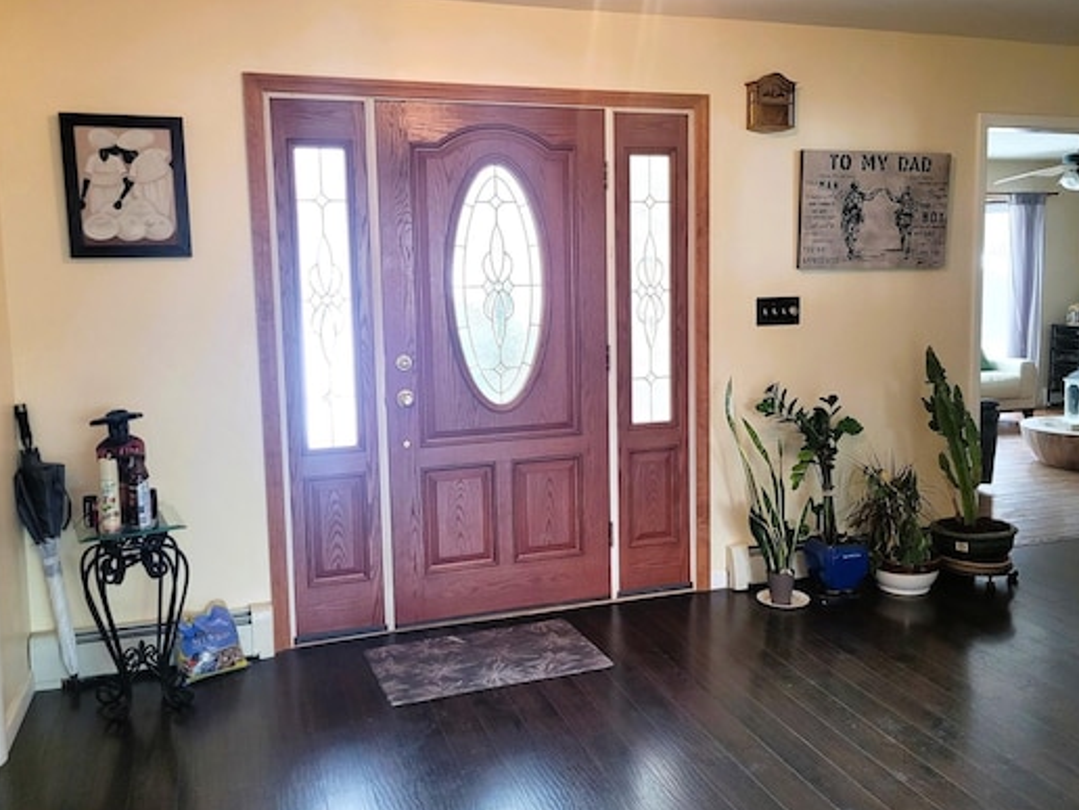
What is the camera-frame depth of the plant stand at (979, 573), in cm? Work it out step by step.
Opposite edges: (941, 572), (1019, 573)
Physical size parallel to the image plane ≈ 34.4 cm
Size in pixels = √((1019 − 941)² + (573 − 572)²) = 78 px
Focal length ≈ 980 px
Depth = focal length × physical size / size in pixels = 980 × 34.4 / 78 = 432.2 cm
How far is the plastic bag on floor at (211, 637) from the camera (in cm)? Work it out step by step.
Opposite edges: (209, 603), (231, 671)
Physical size parallel to the image plane ≈ 24.9 cm
Size in pixels = √((231 − 209)² + (671 − 603)²) = 71 px
Depth = focal length × physical size / size in pixels = 980 × 24.9 / 71 = 343.7 cm
